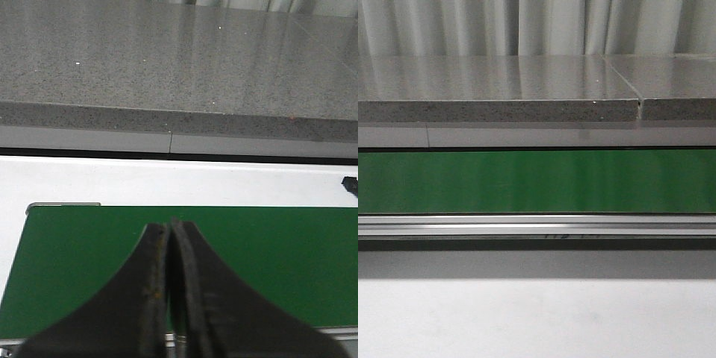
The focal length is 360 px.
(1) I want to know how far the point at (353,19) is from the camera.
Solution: The camera is 111.2 cm from the point at (353,19).
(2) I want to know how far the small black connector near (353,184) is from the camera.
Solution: The camera is 59.7 cm from the small black connector near (353,184).
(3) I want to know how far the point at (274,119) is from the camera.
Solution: The camera is 57.3 cm from the point at (274,119).
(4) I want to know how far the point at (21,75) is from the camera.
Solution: The camera is 58.4 cm from the point at (21,75).
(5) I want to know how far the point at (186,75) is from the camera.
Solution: The camera is 65.9 cm from the point at (186,75).
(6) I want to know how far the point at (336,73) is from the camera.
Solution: The camera is 73.6 cm from the point at (336,73).
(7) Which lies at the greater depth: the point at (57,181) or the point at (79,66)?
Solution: Probably the point at (79,66).
